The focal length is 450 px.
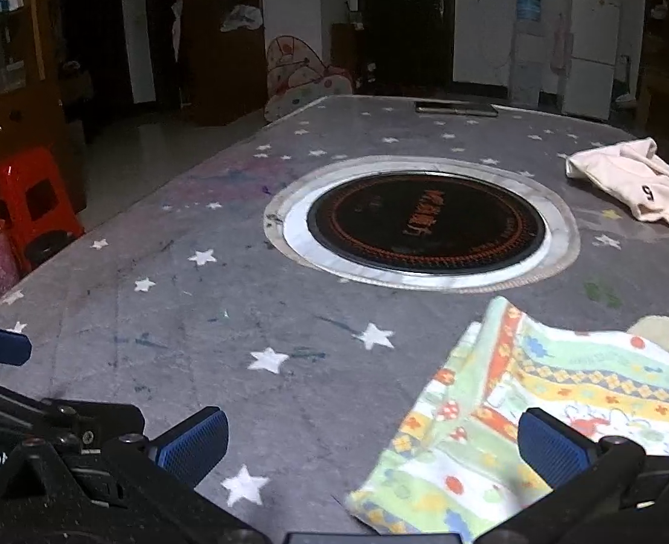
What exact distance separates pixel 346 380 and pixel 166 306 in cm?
15.7

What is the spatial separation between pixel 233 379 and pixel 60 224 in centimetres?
194.8

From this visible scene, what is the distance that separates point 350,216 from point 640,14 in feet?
16.246

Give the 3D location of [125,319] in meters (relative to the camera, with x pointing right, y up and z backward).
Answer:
(-0.159, -0.034, -0.312)

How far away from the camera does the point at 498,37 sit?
4.030m

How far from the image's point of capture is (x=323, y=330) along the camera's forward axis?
0.290 m

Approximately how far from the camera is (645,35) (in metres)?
3.351

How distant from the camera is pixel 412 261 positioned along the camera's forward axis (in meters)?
0.366

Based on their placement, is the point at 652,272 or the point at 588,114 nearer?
the point at 652,272

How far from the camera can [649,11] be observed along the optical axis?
124.72 inches

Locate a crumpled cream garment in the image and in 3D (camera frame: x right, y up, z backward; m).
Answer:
[645, 184], at (0.358, 0.109, -0.425)

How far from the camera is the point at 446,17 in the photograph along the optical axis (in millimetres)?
4107

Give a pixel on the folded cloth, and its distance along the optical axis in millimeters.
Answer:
[614,416], 184 millimeters

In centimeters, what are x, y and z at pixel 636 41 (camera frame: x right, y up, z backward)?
(303.0, 247.8, -341.3)

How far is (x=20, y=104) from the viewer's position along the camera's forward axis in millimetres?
1721

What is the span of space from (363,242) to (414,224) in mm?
61

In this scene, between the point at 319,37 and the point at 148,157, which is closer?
the point at 148,157

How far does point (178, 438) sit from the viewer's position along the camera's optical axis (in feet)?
0.336

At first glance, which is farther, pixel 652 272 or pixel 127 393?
pixel 652 272
